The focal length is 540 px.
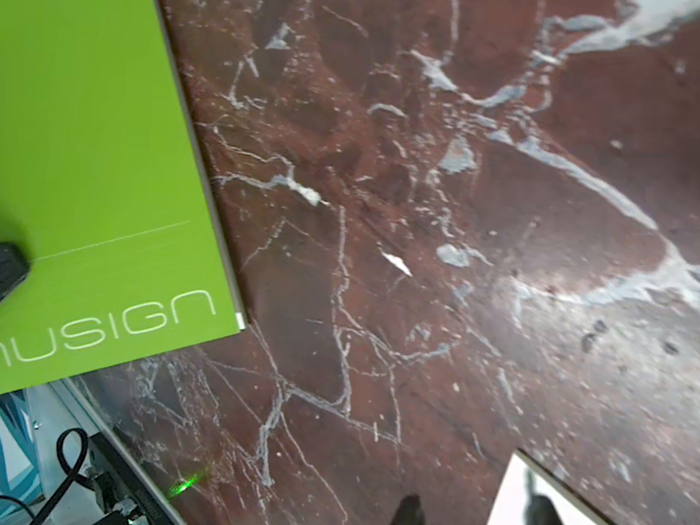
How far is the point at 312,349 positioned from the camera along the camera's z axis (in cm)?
26.1

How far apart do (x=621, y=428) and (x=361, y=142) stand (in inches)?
4.89

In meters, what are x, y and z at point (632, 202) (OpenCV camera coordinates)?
(0.073, -0.014, 0.126)

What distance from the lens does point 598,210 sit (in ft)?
0.440

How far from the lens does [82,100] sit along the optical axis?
0.285 metres

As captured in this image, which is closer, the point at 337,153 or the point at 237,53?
the point at 337,153

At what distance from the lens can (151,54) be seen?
0.276 metres

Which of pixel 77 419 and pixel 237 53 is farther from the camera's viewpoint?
pixel 77 419

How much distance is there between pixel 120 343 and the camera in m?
0.305

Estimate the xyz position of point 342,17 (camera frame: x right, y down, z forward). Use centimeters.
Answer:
(-0.1, -8.0, 18.6)

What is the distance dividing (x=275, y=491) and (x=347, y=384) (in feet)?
0.383

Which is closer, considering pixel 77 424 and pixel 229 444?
pixel 229 444

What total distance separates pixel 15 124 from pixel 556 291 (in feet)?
0.870

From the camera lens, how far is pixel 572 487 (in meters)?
0.168

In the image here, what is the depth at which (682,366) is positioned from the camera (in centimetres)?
12.8

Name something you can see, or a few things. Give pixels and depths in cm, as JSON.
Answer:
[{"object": "green notebook", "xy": [33, 92], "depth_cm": 28.8}]

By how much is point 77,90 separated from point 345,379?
7.09 inches

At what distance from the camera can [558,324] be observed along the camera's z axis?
0.154 meters
